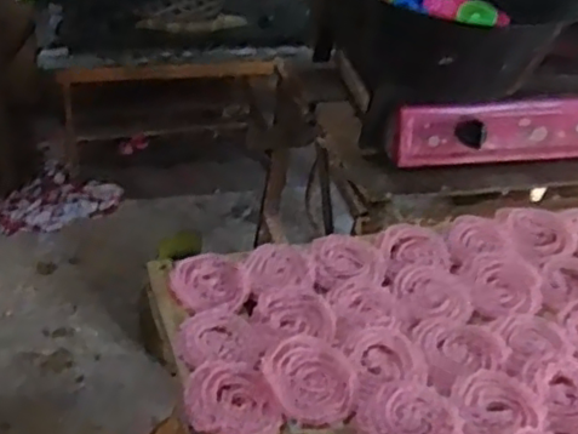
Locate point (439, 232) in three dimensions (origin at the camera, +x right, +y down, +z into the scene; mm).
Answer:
(148, 15, 759)

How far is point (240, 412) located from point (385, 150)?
728mm

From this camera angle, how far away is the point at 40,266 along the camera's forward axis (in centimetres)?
180.7

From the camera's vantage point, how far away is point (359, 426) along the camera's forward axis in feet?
1.893

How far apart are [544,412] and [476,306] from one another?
0.395ft

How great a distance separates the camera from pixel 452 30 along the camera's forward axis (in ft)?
3.728

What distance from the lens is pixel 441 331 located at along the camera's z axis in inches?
25.98

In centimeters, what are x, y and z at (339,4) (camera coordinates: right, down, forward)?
(7.8, -33.5, 119.2)

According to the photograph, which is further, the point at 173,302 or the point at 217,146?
the point at 217,146

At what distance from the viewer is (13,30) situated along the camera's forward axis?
6.500ft

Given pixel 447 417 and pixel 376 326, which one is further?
pixel 376 326

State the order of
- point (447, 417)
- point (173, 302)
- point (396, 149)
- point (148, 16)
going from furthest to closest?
point (148, 16)
point (396, 149)
point (173, 302)
point (447, 417)

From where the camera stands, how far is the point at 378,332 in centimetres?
64.9

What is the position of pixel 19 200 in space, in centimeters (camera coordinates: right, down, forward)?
(-73.4, -4.5, 196.8)

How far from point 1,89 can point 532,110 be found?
1.413 m

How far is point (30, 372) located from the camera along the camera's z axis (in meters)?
1.606

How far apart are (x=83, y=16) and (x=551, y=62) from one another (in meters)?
1.130

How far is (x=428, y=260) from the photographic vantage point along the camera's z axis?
72.7 cm

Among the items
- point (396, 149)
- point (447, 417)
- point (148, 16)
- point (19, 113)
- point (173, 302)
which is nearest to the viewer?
point (447, 417)

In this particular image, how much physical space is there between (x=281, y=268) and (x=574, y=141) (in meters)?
0.763

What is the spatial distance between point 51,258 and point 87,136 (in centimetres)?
48.5

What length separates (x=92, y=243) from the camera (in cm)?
189.1

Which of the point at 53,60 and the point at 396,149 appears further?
the point at 53,60
